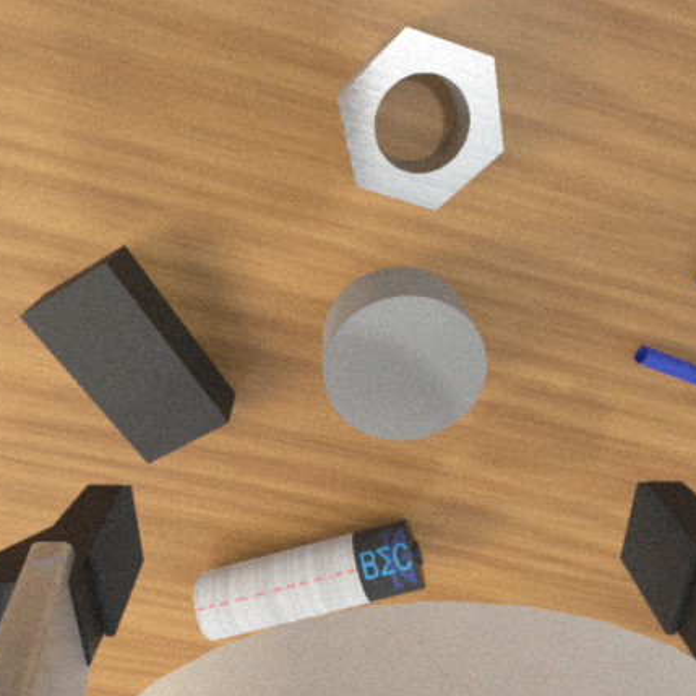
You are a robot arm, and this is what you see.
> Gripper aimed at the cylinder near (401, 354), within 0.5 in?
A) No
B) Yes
A
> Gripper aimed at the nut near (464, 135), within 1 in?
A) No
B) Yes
A
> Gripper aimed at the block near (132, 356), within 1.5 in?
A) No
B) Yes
A
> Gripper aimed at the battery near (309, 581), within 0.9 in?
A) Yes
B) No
B
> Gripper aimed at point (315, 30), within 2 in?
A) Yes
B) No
B
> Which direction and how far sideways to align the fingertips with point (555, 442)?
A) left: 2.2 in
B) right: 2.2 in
B
